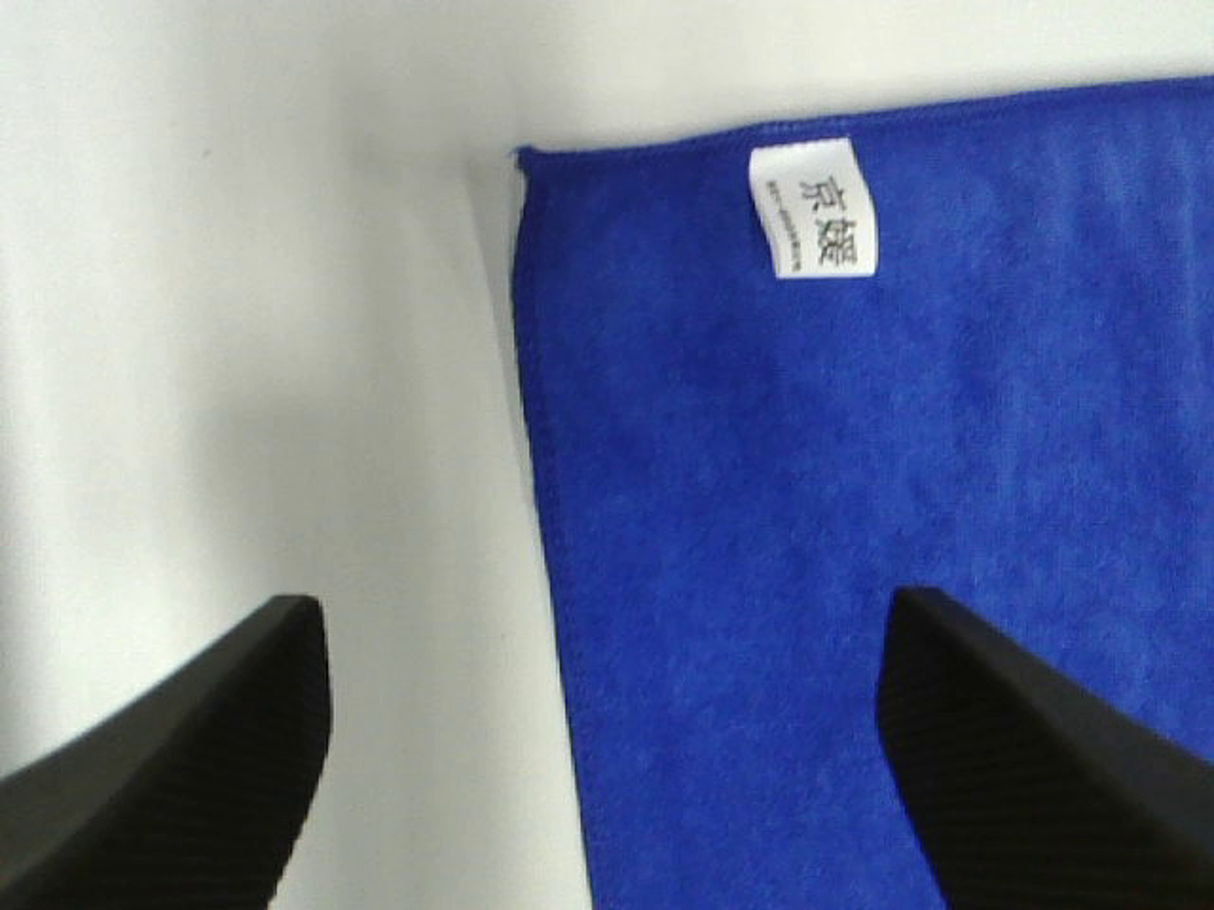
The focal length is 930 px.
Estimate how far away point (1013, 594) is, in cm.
25.4
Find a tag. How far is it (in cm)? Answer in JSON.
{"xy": [812, 209], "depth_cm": 21.3}
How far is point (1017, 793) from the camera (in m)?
0.088
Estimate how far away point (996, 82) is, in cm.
24.0
